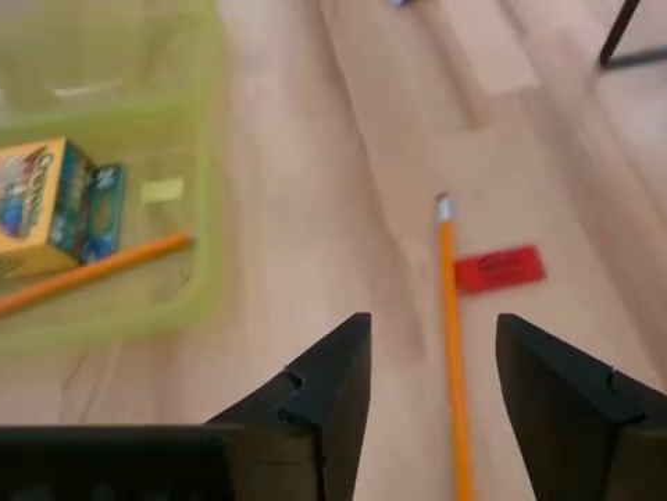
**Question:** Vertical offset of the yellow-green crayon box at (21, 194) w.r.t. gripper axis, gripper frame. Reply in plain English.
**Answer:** According to the wrist camera, the yellow-green crayon box sits relative to the claw's center line at 0.3 centimetres up.

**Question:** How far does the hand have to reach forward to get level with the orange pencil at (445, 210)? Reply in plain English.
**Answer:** Along the gripper's pointing direction, the orange pencil at (445, 210) lies ahead of the fingertips by 16.2 centimetres.

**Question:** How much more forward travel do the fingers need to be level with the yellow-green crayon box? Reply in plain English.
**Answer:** The gripper's remaining advance to be level with the yellow-green crayon box is 13.6 centimetres.

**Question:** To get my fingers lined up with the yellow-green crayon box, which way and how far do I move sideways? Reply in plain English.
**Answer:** I need to move sideways to line up with the yellow-green crayon box, and the move is 20.9 centimetres to the left.

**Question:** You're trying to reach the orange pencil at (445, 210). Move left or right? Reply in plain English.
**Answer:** Relative to the gripper, the orange pencil at (445, 210) is on the right.

